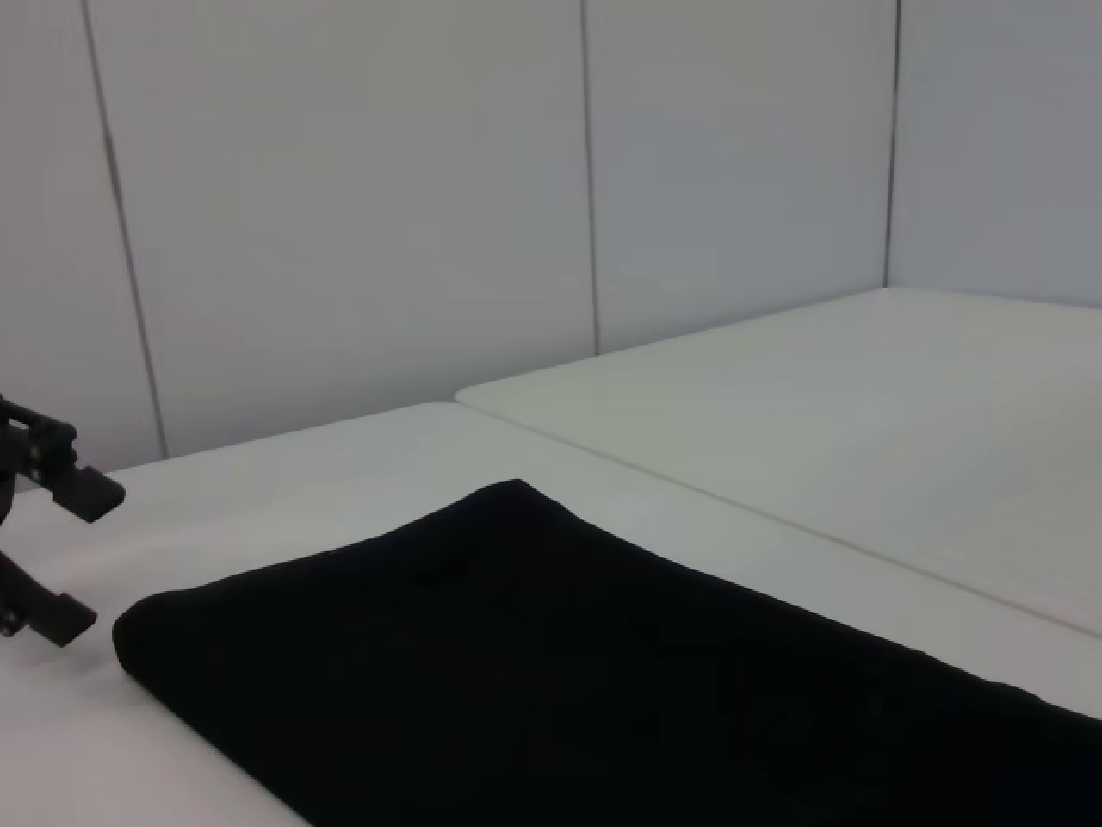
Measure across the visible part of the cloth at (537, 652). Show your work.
Actual size ≈ 33.3 cm
Edge pixels: (117, 654), (916, 652)
Size in pixels = √((916 − 117)² + (654 − 652)²) = 799 px
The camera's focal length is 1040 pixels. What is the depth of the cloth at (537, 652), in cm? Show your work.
Distance from the camera = focal length × actual size ÷ size in pixels = 1040 × 33.3 ÷ 799 = 43.3 cm
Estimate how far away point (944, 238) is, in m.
1.121
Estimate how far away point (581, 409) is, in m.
0.804
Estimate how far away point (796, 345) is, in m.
0.961
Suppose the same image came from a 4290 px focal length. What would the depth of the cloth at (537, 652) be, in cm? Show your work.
Distance from the camera = focal length × actual size ÷ size in pixels = 4290 × 33.3 ÷ 799 = 178.8 cm
